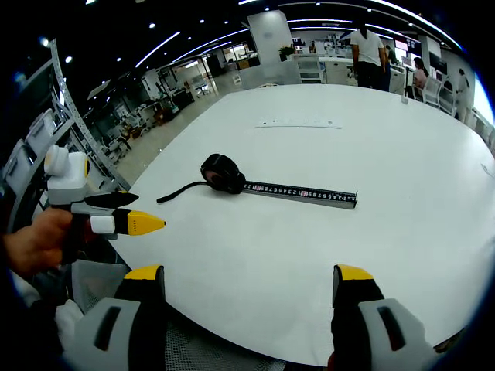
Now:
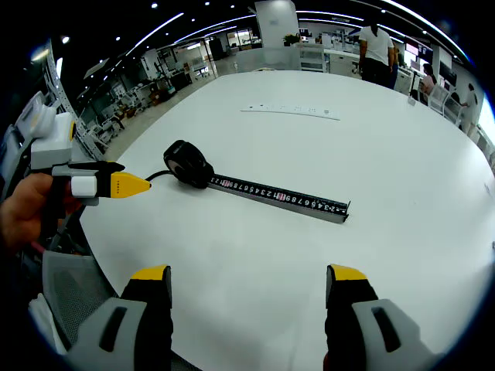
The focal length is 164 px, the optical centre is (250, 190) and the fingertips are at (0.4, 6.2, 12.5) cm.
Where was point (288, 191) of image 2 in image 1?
[309, 188]
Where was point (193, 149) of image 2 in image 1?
[229, 161]
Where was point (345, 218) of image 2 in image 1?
[354, 204]
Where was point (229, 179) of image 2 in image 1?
[260, 184]
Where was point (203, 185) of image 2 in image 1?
[238, 191]
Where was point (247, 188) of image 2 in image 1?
[276, 189]
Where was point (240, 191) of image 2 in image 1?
[270, 192]
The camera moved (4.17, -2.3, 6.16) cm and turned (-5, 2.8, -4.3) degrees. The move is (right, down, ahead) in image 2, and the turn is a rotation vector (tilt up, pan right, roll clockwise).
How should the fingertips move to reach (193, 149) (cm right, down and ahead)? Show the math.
Match in image 1: (229, 161)
Lens distortion: too large to triangulate
Depth ≈ 26.1 cm
Right of the camera ≈ -9.6 cm
Down from the camera ≈ -7.0 cm
From the fingertips = (right, down, depth) - fingertips = (-9.6, -7.0, 26.1) - (0.4, 6.2, 12.5) = (-10.0, -13.2, 13.6) cm
If I closed now, would that point be between the fingertips? no
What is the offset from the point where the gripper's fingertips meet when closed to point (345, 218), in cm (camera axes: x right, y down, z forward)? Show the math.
Match in image 1: (354, 204)
Lens distortion: significant, but it mostly cancels in the depth
Corrected for the turn = (354, 204) rotated by (5, -2.8, 4.3) degrees = (342, 197)
Parallax in y = 197 - 218 = -21 px
Pixels from centre = 197 - 190 = 7 px
Depth = (focal length · move down - pixels from centre · move ahead) / parallax = (164 · (-2.3) - 7 · 6.16) / (-21) = (-377.2 - 43.12) / (-21) = -420.32 / (-21) = 20.0 cm
Right of the camera ≈ 13.2 cm
Down from the camera ≈ 3.9 cm
From the fingertips = (right, down, depth) - fingertips = (13.2, 3.9, 20.0) - (0.4, 6.2, 12.5) = (12.8, -2.3, 7.5) cm
If I closed now, would that point be between the fingertips? no
